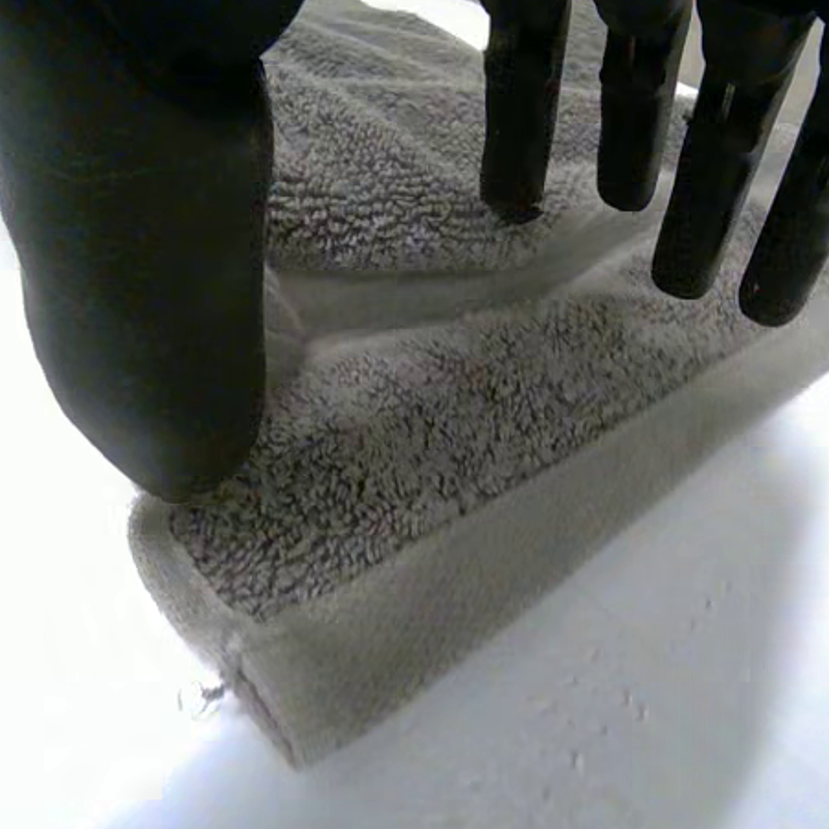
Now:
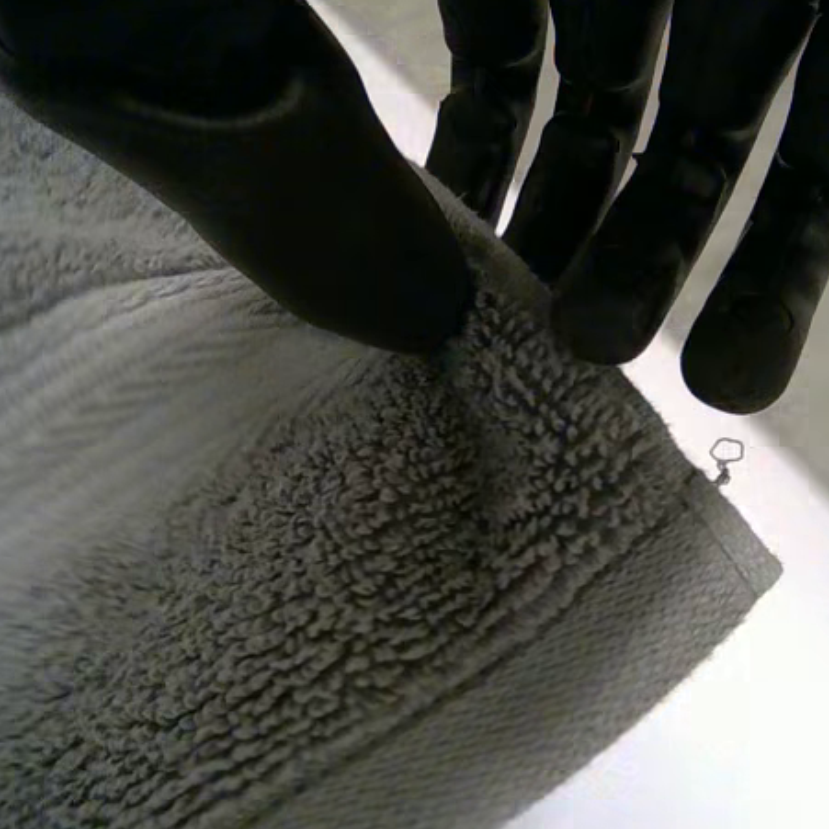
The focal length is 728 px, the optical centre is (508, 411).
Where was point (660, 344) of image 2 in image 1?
out of view
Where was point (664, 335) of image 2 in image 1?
out of view
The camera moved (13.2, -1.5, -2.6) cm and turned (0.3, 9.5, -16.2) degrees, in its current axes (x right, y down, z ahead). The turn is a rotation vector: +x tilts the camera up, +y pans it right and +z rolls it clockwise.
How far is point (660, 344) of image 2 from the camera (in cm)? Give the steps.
Same point in image 1: out of view, so can't triangulate
Estimated depth ~ 58.2 cm
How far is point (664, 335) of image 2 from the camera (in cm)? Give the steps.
Same point in image 1: out of view, so can't triangulate
Estimated depth ~ 59.8 cm
